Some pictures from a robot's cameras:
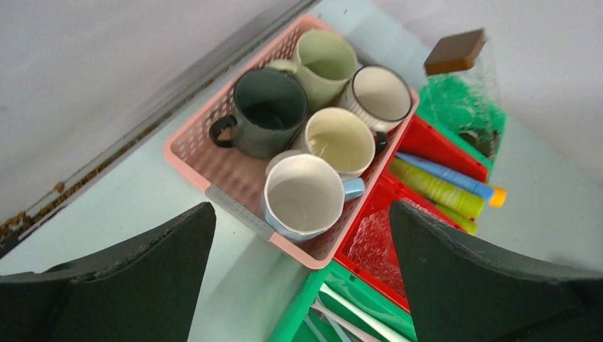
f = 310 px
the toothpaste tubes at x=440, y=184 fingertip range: 316 mm
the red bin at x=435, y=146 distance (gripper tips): 352 mm
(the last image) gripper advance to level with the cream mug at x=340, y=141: 227 mm
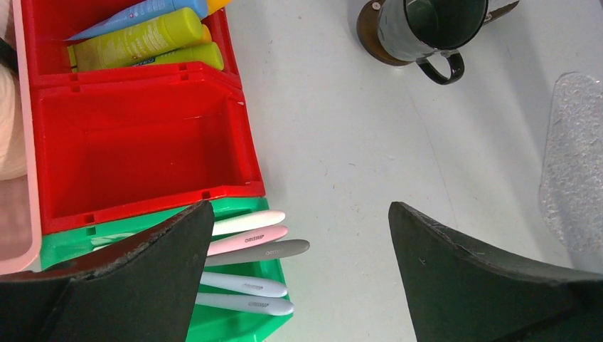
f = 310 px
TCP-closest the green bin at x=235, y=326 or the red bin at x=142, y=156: The green bin
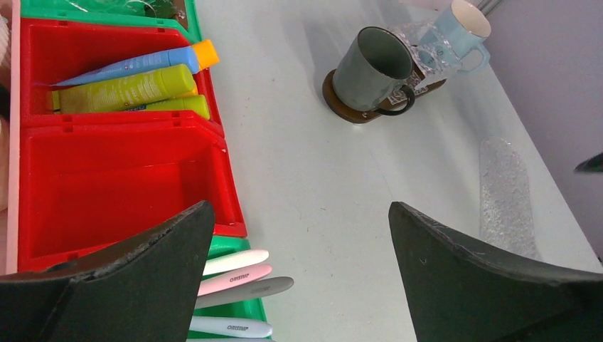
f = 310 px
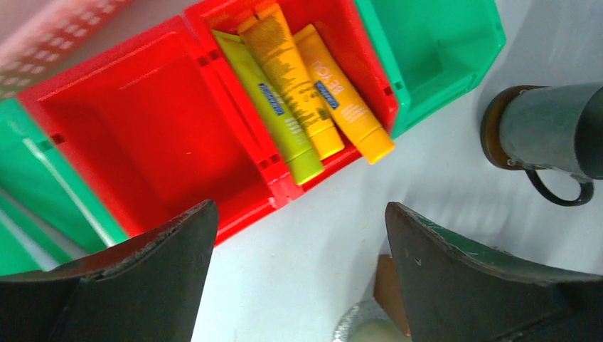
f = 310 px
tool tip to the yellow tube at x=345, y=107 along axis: 143 mm
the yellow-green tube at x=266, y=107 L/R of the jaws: Left
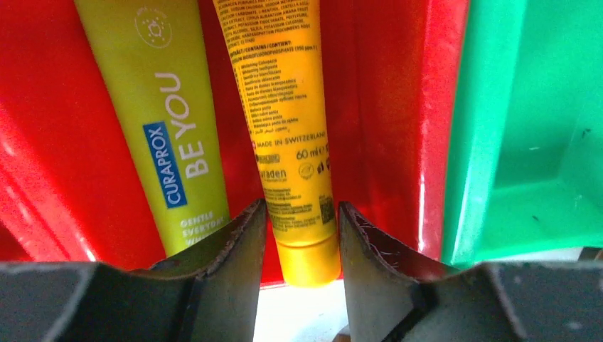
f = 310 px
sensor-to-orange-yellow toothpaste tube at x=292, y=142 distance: 122 mm
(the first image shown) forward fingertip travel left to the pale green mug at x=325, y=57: 335 mm
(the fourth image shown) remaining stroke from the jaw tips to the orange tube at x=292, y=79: 158 mm
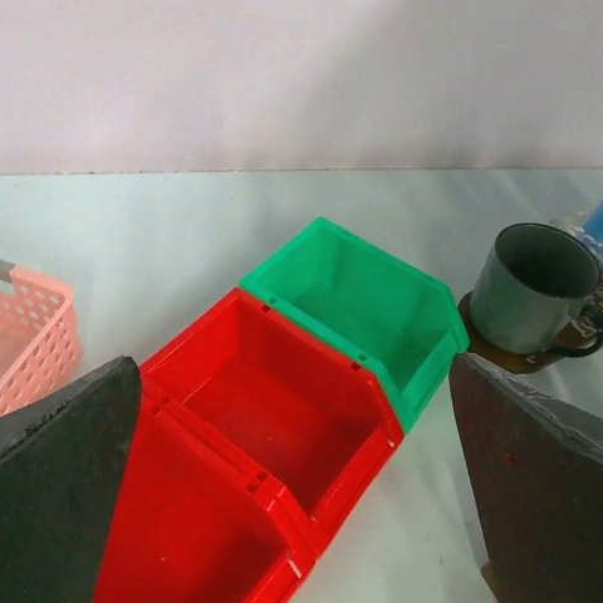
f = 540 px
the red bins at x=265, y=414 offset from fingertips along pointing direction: 147 mm
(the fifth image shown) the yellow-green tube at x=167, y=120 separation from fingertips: 72 mm
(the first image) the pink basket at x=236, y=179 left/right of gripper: Left
